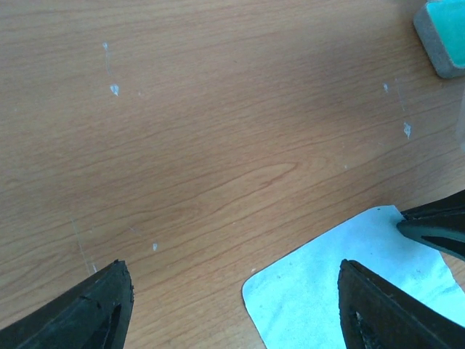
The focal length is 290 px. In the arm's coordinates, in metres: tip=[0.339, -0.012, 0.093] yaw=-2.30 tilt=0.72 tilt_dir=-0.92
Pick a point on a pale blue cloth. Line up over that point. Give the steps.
Pale blue cloth: at (291, 298)
Going straight down, the gripper lands at: (211, 268)
Error right in the image ≈ 0.050 m
Error up in the image ≈ -0.018 m
Image right, in the arm's axes = (cos(yaw), sin(yaw)) = (cos(-2.30), sin(-2.30)) = (-0.666, -0.746)
Image up, in the arm's axes = (-sin(yaw), cos(yaw)) = (0.746, -0.666)
Move = error right * image right + error up * image up = 0.050 * (-0.666, -0.746) + (-0.018) * (0.746, -0.666) = (-0.047, -0.025) m
Goal = tip + move = (0.339, -0.012) + (-0.047, -0.025) = (0.292, -0.037) m
Length of the move = sqrt((-0.047)^2 + (-0.025)^2) = 0.053 m
Already lined up (within 0.02 m)? 0.053 >= 0.02, so no
